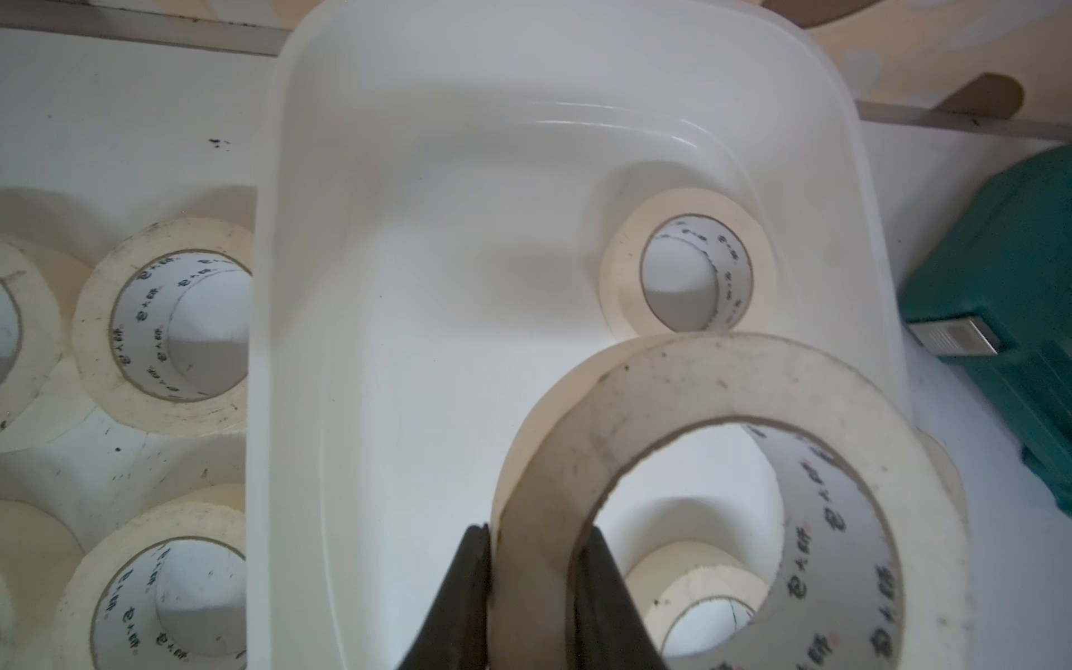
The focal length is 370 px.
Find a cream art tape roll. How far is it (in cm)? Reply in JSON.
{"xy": [162, 315], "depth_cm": 23.0}
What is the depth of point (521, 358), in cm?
26.1
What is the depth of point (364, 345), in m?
0.248
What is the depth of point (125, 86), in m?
0.245
